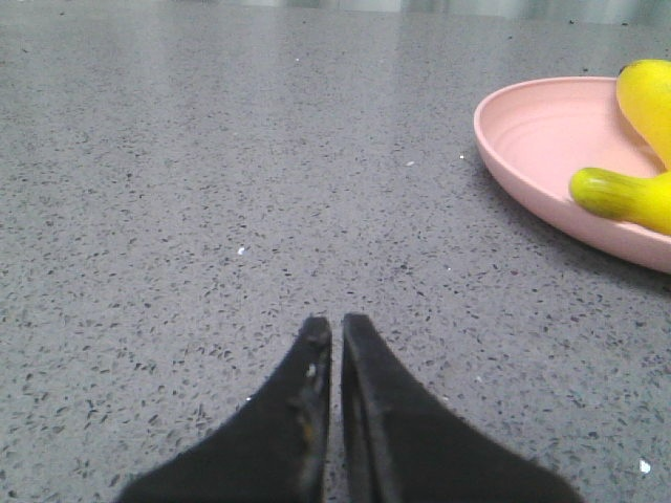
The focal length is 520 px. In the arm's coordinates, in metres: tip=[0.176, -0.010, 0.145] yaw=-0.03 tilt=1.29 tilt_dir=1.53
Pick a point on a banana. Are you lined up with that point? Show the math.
Banana: at (629, 200)
Where the gripper would land if it went straight down: (319, 469)
Gap right in the picture: about 0.109 m
Gap up in the picture: about 0.088 m
Picture right, in the arm's axes = (cos(yaw), sin(yaw)) = (cos(-0.03), sin(-0.03)) = (1.000, -0.030)
Picture up, in the arm's axes = (-sin(yaw), cos(yaw)) = (0.030, 1.000)
Move = gap right * picture right + gap up * picture up = 0.109 * (1.000, -0.030) + 0.088 * (0.030, 1.000) = (0.112, 0.085) m
Target = tip + move = (0.176, -0.010) + (0.112, 0.085) = (0.288, 0.075) m
Distance to move = sqrt(0.112^2 + 0.085^2) = 0.141 m
Lined up (within 0.02 m)? 0.141 >= 0.02, so no
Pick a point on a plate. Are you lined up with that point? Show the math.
Plate: at (536, 137)
Where the gripper would land if it went straight down: (319, 469)
Gap right in the picture: about 0.124 m
Gap up in the picture: about 0.211 m
Picture right, in the arm's axes = (cos(yaw), sin(yaw)) = (cos(-0.03), sin(-0.03)) = (1.000, -0.030)
Picture up, in the arm's axes = (-sin(yaw), cos(yaw)) = (0.030, 1.000)
Move = gap right * picture right + gap up * picture up = 0.124 * (1.000, -0.030) + 0.211 * (0.030, 1.000) = (0.130, 0.207) m
Target = tip + move = (0.176, -0.010) + (0.130, 0.207) = (0.306, 0.197) m
Distance to move = sqrt(0.130^2 + 0.207^2) = 0.244 m
Lined up (within 0.02 m)? 0.244 >= 0.02, so no
